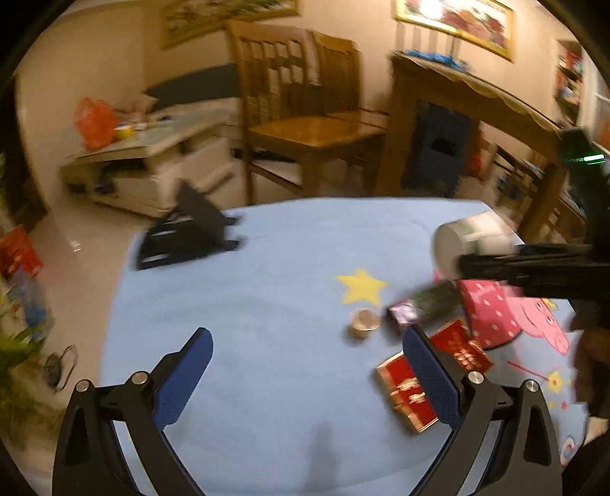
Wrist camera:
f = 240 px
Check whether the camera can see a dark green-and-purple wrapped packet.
yes
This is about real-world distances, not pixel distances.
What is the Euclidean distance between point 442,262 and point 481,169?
227.2 centimeters
